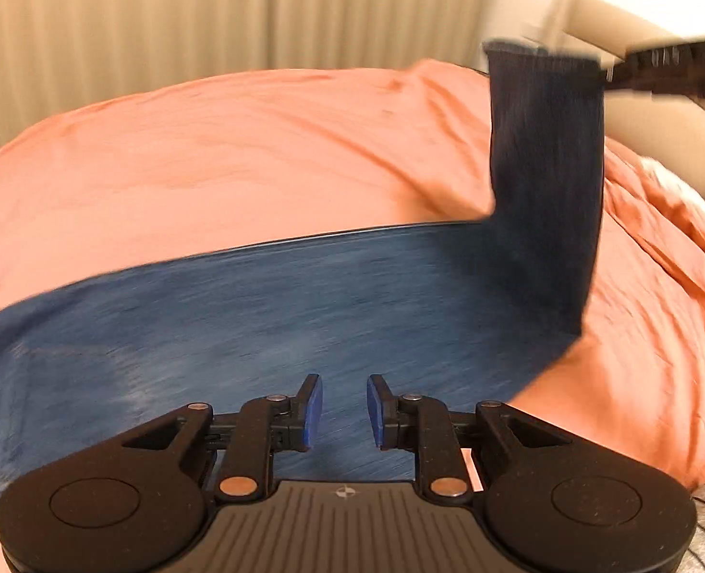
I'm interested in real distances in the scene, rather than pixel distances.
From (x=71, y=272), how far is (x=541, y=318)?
495mm

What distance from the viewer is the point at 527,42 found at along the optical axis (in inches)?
51.01

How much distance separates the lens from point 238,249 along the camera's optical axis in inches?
13.48

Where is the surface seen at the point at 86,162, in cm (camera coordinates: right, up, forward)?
(-41.7, 20.2, 42.9)

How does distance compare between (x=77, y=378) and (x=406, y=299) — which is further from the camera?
(x=406, y=299)

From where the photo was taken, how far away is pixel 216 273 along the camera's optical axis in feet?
1.036

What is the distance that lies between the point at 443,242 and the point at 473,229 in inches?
2.19

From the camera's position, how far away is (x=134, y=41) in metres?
0.828

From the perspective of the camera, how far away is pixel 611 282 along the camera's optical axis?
400mm

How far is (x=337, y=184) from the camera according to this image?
44.8 cm

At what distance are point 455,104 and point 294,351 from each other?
639 mm

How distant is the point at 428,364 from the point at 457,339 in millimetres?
42

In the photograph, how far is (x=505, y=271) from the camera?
375 mm

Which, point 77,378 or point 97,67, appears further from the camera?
point 97,67

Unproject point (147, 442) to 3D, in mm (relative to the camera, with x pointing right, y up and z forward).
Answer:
(-51, -39, 74)

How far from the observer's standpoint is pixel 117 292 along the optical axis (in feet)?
0.912

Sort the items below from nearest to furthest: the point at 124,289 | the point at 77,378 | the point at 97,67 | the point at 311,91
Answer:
the point at 77,378 < the point at 124,289 < the point at 311,91 < the point at 97,67
